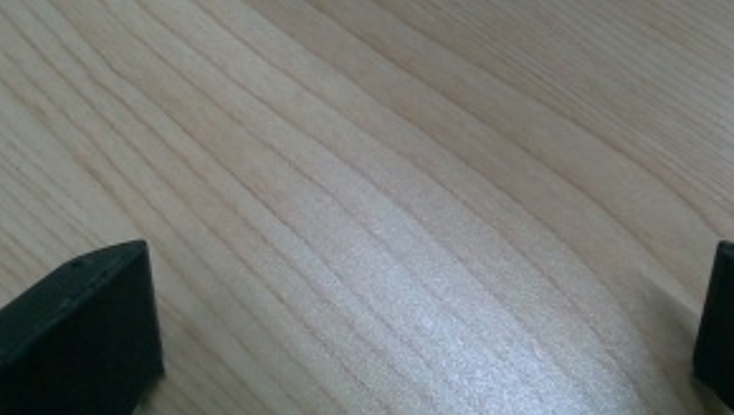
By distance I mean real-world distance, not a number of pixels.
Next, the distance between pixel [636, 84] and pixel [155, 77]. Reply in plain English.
That's roughly 110 millimetres.
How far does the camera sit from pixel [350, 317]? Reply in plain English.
It's 102 millimetres away.
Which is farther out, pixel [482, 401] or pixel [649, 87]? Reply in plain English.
Farther: pixel [649, 87]
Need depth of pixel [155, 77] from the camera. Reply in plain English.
About 128 millimetres.
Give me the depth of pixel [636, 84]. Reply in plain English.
Around 125 millimetres.
